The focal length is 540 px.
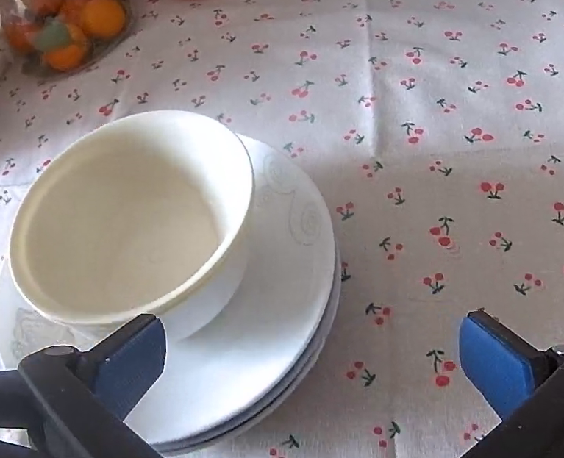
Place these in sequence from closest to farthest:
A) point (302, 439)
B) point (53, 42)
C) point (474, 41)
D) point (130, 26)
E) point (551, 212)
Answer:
point (302, 439) < point (551, 212) < point (474, 41) < point (53, 42) < point (130, 26)

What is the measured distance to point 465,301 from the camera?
10.34 inches

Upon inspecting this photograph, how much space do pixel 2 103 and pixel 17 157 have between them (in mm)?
95

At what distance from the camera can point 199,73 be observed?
16.54 inches

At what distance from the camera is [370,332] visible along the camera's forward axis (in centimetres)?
26.4

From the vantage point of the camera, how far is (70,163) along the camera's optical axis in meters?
0.261

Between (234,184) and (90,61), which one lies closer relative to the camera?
(234,184)

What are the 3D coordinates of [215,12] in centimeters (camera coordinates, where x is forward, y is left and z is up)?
(46.3, 6.1, 19.3)

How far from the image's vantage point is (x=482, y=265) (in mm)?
272

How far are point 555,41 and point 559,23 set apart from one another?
27 mm

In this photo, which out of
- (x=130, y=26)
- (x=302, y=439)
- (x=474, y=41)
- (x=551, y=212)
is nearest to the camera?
(x=302, y=439)

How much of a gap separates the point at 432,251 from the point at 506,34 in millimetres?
212

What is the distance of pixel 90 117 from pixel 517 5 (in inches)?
14.28

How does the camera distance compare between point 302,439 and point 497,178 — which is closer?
point 302,439

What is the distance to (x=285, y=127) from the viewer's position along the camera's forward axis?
1.186ft

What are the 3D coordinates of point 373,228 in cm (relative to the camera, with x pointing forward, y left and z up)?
(30.0, -5.1, 0.0)

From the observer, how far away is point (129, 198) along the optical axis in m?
0.270

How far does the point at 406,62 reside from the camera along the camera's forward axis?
38.0 centimetres

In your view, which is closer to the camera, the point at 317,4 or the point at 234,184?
the point at 234,184

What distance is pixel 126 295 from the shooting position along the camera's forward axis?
252mm

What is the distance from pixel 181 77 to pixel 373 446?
31.3cm

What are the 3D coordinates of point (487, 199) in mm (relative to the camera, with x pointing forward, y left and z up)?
(295, -116, 16)
